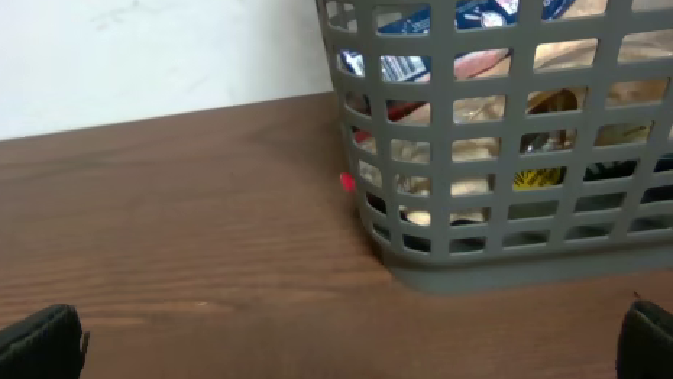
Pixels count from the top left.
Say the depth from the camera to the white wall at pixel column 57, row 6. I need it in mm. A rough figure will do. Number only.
523
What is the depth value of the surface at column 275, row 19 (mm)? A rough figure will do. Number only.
563
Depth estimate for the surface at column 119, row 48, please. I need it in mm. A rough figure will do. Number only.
558
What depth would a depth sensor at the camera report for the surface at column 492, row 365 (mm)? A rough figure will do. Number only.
273
